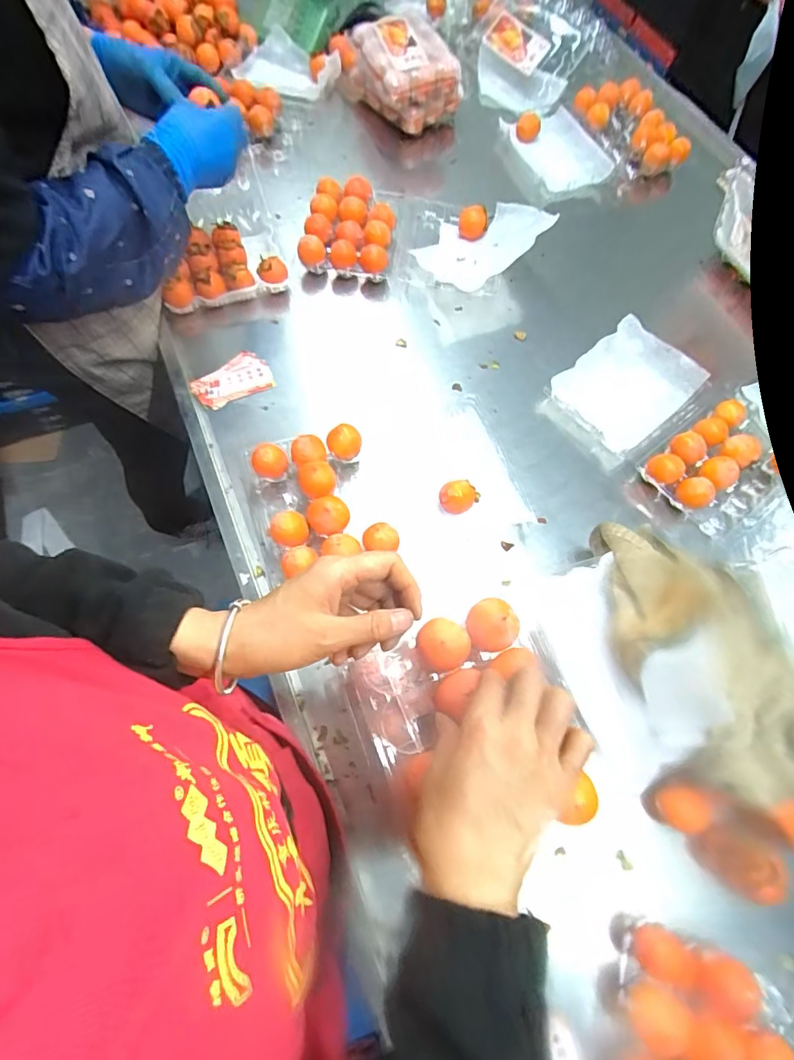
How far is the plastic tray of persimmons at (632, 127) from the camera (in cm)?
93.7
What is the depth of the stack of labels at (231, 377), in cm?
69.3
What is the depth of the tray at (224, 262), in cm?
75.6
